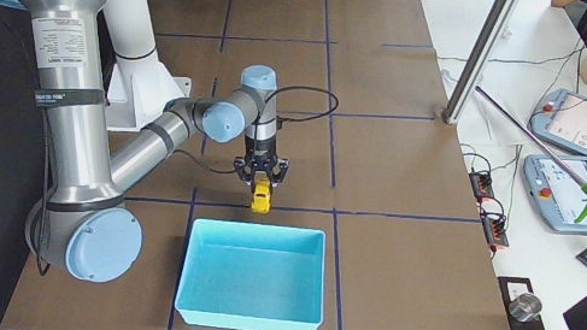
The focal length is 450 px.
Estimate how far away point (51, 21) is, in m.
0.586
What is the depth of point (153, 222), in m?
1.218
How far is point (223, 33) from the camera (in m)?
1.727
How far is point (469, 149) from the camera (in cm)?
149.7
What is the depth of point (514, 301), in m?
1.094
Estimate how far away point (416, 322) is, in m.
1.056
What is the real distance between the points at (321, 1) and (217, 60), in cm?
58.4
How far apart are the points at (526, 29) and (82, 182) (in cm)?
208.6
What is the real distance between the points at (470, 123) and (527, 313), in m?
0.775
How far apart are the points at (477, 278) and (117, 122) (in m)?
1.137
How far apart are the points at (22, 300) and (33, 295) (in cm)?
2.7
